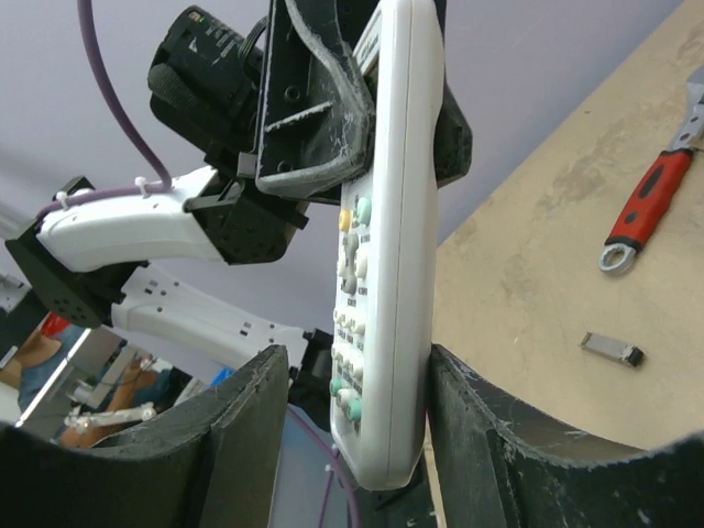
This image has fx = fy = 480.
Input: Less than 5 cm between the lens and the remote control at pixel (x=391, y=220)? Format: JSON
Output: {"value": false}
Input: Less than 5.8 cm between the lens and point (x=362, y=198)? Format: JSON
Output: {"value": false}
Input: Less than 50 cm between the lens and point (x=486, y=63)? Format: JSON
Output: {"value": false}
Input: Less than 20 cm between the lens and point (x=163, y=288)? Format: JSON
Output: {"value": false}
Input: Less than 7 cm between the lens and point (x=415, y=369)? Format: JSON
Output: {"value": false}
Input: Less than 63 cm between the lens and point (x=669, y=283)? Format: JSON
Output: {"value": true}
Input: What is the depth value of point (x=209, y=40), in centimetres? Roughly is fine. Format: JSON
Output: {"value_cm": 26}
